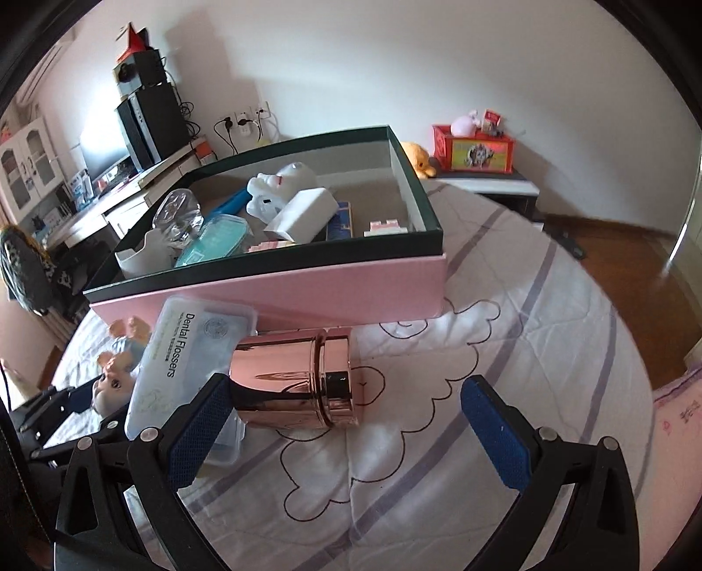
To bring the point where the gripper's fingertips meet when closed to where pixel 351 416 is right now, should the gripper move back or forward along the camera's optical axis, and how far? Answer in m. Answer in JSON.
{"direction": "back", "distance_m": 0.026}

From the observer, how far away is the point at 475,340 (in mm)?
135

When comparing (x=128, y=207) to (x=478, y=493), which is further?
(x=128, y=207)

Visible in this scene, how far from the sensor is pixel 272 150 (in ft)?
0.939

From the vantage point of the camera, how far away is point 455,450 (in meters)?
0.099

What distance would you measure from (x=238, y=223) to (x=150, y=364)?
0.124m

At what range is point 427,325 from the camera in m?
0.148

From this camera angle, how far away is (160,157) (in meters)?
0.817

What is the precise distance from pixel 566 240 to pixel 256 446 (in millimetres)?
1693

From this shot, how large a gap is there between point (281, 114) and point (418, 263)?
124.3 cm

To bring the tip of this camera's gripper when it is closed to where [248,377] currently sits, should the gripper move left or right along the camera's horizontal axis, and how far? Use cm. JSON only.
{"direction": "left", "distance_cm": 4.1}

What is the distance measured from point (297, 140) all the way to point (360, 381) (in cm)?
28.1

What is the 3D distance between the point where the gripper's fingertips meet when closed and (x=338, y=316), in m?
0.036

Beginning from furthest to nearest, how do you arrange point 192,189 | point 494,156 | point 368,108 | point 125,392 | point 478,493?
1. point 368,108
2. point 494,156
3. point 192,189
4. point 125,392
5. point 478,493

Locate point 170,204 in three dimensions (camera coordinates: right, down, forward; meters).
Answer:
(-0.143, -0.078, 0.177)

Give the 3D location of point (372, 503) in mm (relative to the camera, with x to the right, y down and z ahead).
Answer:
(11, 86, 91)

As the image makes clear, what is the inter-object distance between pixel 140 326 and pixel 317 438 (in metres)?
0.135

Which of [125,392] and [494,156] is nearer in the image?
[125,392]

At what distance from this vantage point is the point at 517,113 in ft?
2.808

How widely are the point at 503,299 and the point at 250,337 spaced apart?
0.477ft

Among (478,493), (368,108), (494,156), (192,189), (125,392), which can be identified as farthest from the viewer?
(368,108)

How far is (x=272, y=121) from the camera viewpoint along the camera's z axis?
1015mm

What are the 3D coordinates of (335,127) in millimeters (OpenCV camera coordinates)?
(-45, -779, 1038)

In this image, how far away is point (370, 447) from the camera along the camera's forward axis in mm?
109

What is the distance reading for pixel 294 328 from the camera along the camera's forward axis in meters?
0.160

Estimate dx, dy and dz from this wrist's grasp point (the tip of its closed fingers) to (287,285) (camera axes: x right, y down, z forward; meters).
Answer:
(-0.030, -0.044, 0.004)
